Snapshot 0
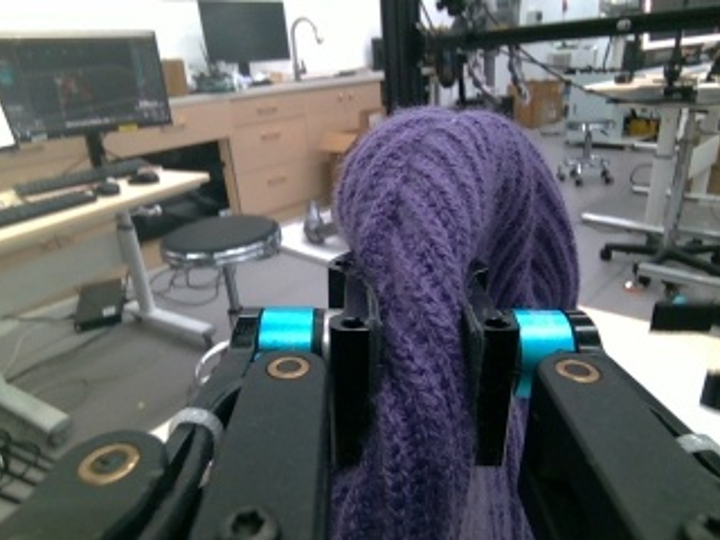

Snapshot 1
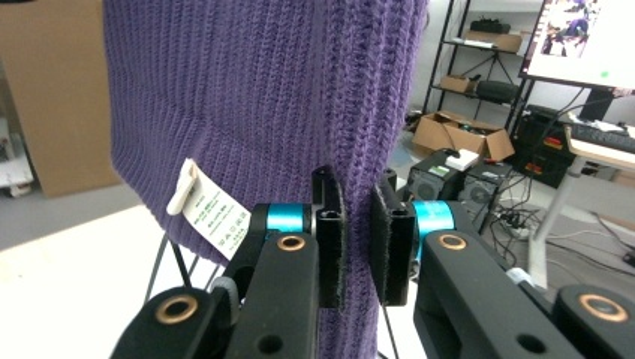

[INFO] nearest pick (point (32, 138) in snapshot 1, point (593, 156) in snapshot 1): Point (593, 156) in snapshot 1
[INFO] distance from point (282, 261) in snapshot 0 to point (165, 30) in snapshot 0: 1.59 m
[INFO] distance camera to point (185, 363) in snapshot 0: 1.79 m
